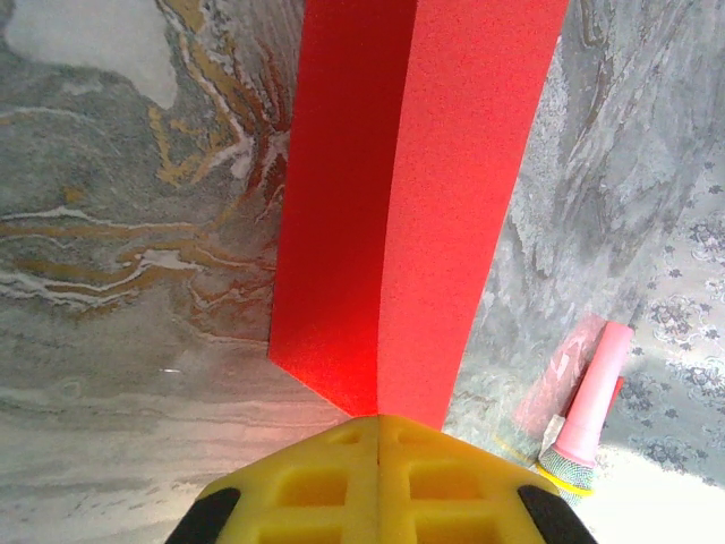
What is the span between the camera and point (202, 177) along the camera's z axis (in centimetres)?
7.9

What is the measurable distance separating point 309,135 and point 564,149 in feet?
0.48

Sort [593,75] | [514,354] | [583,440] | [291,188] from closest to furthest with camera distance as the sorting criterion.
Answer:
[291,188] < [593,75] < [514,354] < [583,440]

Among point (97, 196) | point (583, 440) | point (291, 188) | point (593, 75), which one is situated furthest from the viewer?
point (583, 440)

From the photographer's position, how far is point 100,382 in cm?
8.0

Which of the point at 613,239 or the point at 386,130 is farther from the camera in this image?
the point at 613,239

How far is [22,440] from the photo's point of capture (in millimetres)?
74

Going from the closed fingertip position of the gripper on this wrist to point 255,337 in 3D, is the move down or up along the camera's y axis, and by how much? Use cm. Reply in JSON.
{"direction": "up", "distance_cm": 2.0}

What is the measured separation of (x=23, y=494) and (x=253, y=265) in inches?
2.24

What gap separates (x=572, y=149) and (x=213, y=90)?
0.17 m

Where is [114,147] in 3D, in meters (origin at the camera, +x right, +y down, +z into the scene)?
(-0.039, -0.019, 0.067)

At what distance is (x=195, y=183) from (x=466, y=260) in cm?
7.5

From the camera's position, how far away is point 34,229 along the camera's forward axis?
6.4 centimetres

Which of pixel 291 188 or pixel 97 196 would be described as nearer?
pixel 97 196

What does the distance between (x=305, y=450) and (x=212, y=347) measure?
34 mm

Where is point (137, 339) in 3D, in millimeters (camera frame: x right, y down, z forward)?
(-43, 12, 82)

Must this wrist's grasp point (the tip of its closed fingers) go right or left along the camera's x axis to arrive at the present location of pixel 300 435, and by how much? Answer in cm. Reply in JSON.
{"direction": "left", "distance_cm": 2.1}

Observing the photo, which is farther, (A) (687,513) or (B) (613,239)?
(A) (687,513)

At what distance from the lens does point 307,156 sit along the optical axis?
0.08 m

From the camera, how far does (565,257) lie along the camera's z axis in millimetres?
251

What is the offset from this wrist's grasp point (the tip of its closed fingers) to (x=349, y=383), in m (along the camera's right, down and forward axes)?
(-0.005, -0.012, 0.001)

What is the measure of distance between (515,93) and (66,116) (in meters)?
0.10

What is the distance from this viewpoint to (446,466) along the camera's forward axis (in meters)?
0.07

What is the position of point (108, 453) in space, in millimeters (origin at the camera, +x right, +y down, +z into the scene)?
(-51, 36, 86)

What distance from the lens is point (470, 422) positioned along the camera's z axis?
239 millimetres

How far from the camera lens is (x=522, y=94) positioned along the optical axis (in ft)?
0.39

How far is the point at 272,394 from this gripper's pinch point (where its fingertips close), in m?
0.03
